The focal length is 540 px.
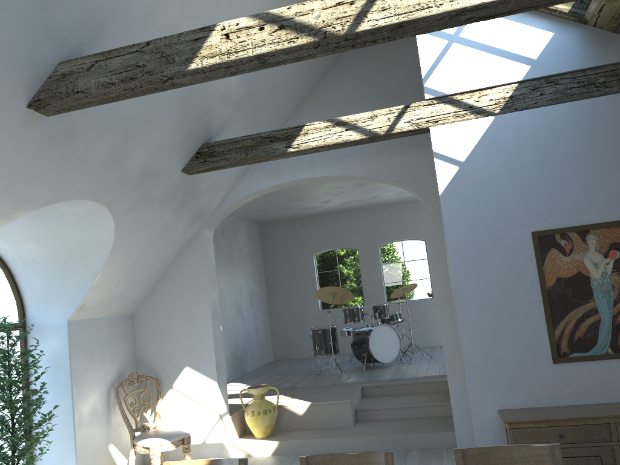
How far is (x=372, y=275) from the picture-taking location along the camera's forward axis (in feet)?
36.2

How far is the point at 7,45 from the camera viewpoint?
2869 millimetres

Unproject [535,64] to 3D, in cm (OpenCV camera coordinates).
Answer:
(186, -139, 443)

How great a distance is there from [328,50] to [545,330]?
281cm

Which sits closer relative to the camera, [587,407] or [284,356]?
[587,407]

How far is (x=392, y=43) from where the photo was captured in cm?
605

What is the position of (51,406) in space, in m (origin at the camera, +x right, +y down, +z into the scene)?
(-2.58, 1.74, 5.36)

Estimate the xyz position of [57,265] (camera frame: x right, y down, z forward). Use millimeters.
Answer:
(-2490, 325, 5289)

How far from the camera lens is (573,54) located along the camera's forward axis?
437 cm

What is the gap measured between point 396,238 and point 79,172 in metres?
7.82

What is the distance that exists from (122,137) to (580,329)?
385 centimetres

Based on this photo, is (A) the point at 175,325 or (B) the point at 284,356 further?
(B) the point at 284,356

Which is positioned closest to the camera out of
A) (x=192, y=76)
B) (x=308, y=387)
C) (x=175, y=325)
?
(x=192, y=76)

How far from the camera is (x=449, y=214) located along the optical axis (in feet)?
14.8

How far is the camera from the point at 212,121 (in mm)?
4978

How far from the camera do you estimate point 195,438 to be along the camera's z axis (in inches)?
244

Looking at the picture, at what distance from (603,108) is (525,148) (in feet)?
2.17

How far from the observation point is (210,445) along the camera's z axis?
242 inches

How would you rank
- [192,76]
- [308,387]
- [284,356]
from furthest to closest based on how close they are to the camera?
[284,356]
[308,387]
[192,76]

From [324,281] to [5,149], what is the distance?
847 centimetres

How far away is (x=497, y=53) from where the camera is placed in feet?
14.8

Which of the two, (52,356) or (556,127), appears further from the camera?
(52,356)

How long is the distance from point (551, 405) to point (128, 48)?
13.0 ft
